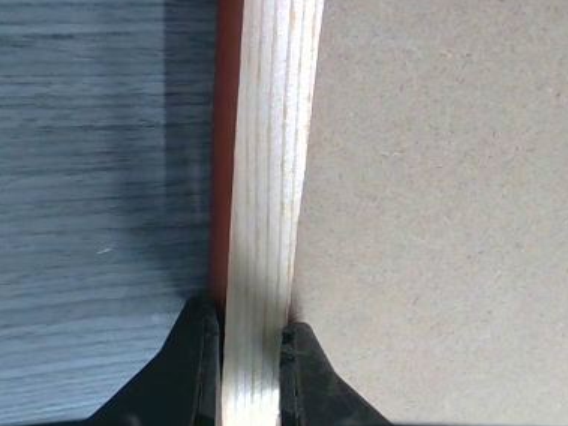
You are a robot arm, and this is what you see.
The spot at (101,215) appears at a camera distance of 133 millimetres.
Along the camera's viewing axis, the spot at (228,270) is 134 millimetres out.
Measured point to point, the spot at (95,120) and the spot at (240,209) are 32 millimetres apart.
The spot at (459,224) lies at roughly 153 millimetres from the camera.
